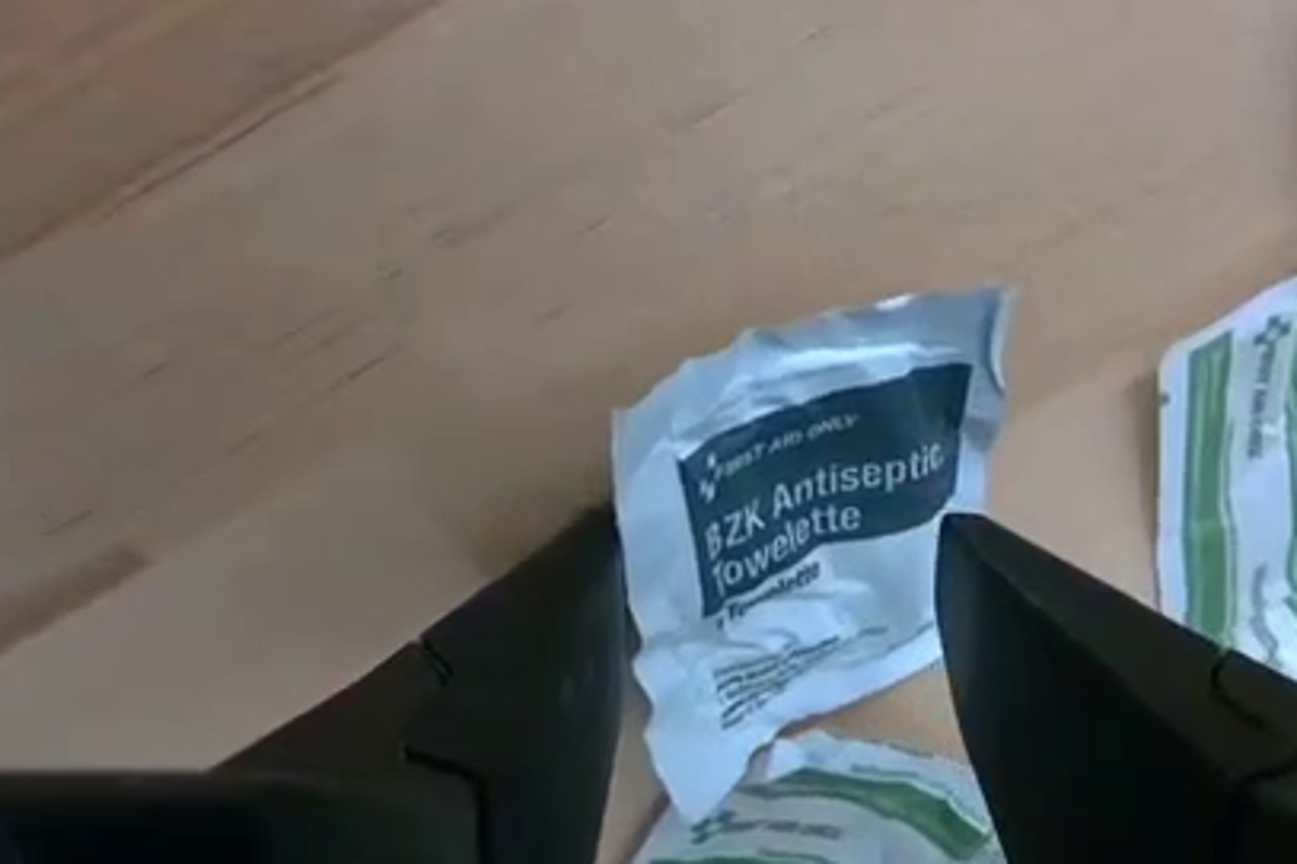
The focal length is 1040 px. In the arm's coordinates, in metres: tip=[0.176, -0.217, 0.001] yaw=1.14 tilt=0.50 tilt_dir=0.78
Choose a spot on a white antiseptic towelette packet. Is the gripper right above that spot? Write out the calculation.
White antiseptic towelette packet: pixel (814, 527)
Spot straight below the gripper: (781, 558)
Error right in the image: about -0.001 m
Error up in the image: about 0.009 m
Image right, in the arm's axes = (cos(yaw), sin(yaw)) = (cos(1.14), sin(1.14)) = (0.418, 0.909)
Image up, in the arm's axes = (-sin(yaw), cos(yaw)) = (-0.909, 0.418)
Move = error right * image right + error up * image up = -0.001 * (0.418, 0.909) + 0.009 * (-0.909, 0.418) = (-0.009, 0.003) m
New position = tip + move = (0.176, -0.217) + (-0.009, 0.003) = (0.167, -0.214) m
Length of the move = sqrt((-0.009)^2 + 0.003^2) = 0.009 m
Lined up (within 0.02 m)? 0.009 < 0.02, so yes
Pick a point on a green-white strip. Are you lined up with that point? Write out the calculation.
Green-white strip: pixel (1253, 447)
Spot straight below the gripper: (781, 558)
Error right in the image: about 0.070 m
Error up in the image: about -0.004 m
Image right, in the arm's axes = (cos(yaw), sin(yaw)) = (cos(1.14), sin(1.14)) = (0.418, 0.909)
Image up, in the arm's axes = (-sin(yaw), cos(yaw)) = (-0.909, 0.418)
Move = error right * image right + error up * image up = 0.070 * (0.418, 0.909) + (-0.004) * (-0.909, 0.418) = (0.033, 0.062) m
New position = tip + move = (0.176, -0.217) + (0.033, 0.062) = (0.209, -0.155) m
Length of the move = sqrt(0.033^2 + 0.062^2) = 0.070 m
Lined up (within 0.02 m)? 0.070 >= 0.02, so no
